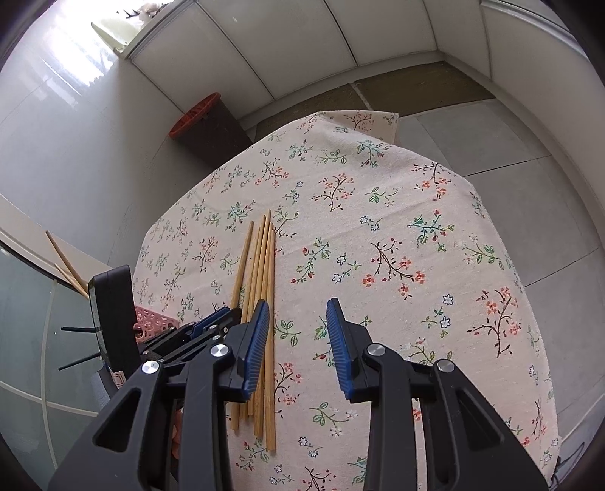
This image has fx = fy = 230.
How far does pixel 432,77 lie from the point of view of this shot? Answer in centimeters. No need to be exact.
63 cm
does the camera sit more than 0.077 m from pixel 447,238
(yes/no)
Yes
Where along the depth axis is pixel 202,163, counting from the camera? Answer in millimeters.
962 mm
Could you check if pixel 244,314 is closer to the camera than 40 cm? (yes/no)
Yes
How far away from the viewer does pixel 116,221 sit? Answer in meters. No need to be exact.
0.54 m
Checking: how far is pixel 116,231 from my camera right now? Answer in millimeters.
537 mm
